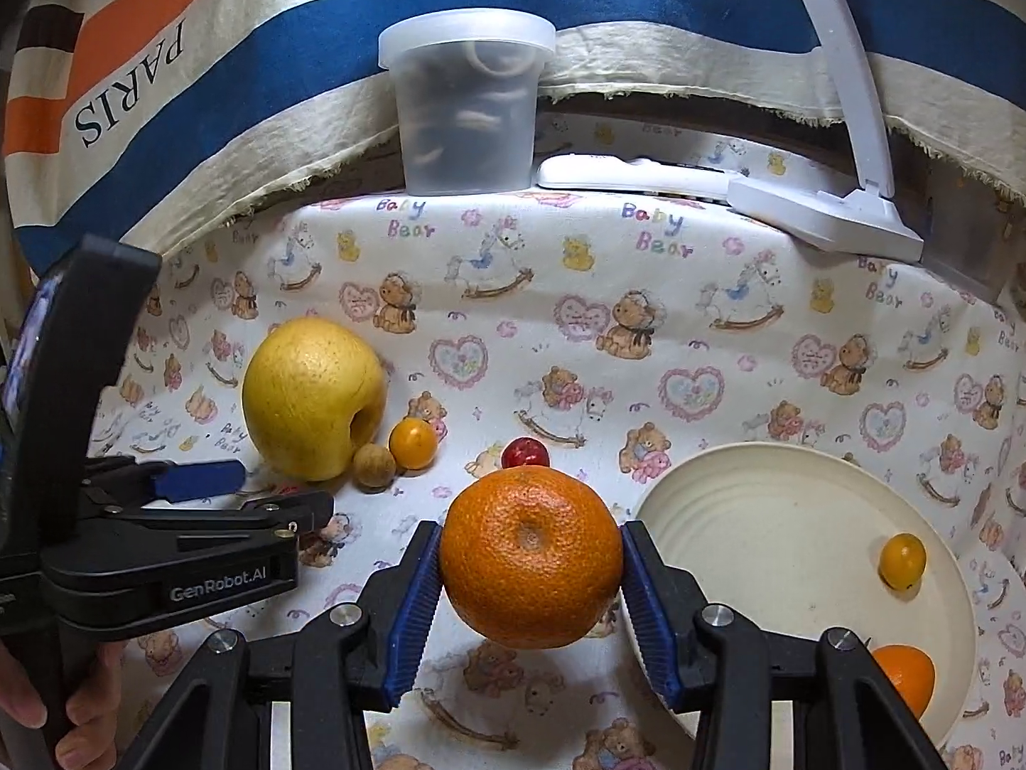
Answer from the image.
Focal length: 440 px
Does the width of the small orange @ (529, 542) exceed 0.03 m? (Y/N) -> Y
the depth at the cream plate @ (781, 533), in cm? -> Around 20 cm
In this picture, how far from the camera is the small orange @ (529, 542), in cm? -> Around 10 cm
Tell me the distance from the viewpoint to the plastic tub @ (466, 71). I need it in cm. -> Around 17 cm
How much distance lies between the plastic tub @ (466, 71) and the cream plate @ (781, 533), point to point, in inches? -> Around 12 in
